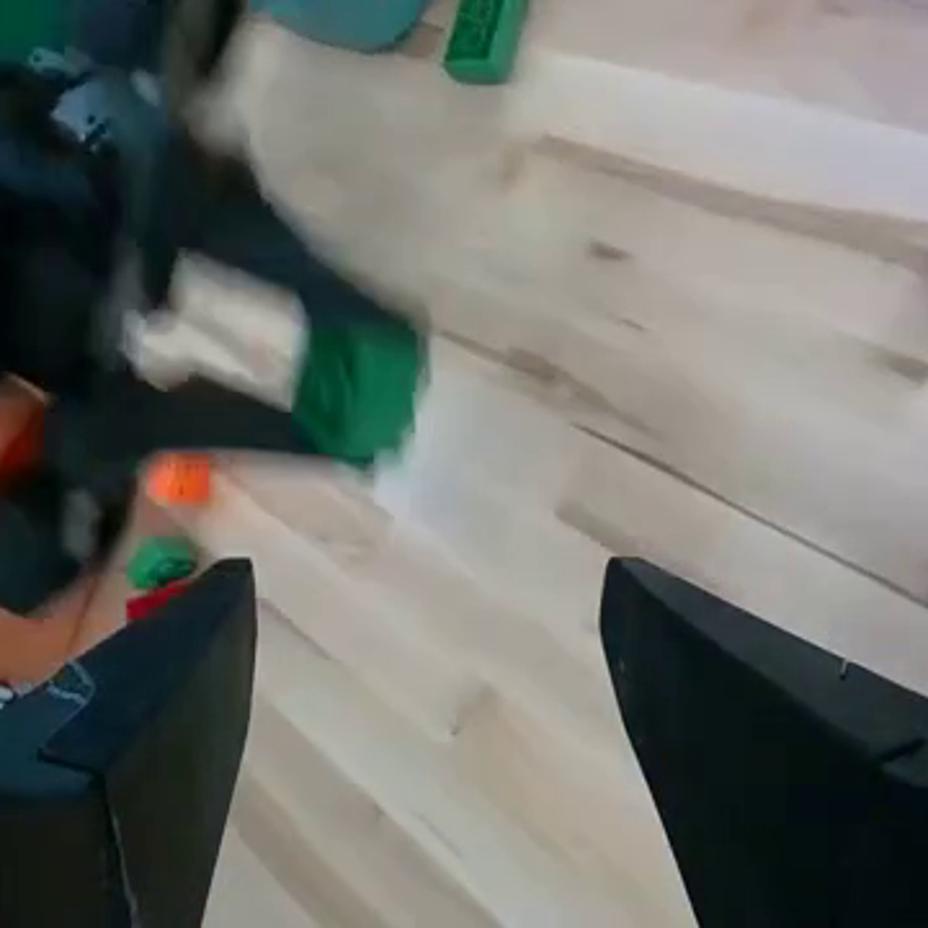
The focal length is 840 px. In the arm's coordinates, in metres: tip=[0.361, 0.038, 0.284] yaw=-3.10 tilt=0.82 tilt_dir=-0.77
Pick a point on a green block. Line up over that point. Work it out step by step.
Green block: pixel (480, 55)
Where the gripper would land: (816, 618)
Offset right in the image ≈ -0.135 m
Offset up in the image ≈ 0.303 m
Image right, in the arm's axes = (cos(yaw), sin(yaw)) = (cos(-3.10), sin(-3.10)) = (-0.999, -0.042)
Image up, in the arm's axes = (-sin(yaw), cos(yaw)) = (0.042, -0.999)
Move = offset right × image right + offset up × image up = -0.135 × (-0.999, -0.042) + 0.303 × (0.042, -0.999) = (0.148, -0.297) m
New position = tip + move = (0.361, 0.038) + (0.148, -0.297) = (0.509, -0.259) m
Distance to move = √(0.148² + (-0.297)²) = 0.332 m
Already lined up (within 0.02 m)? 0.332 ≥ 0.02, so no
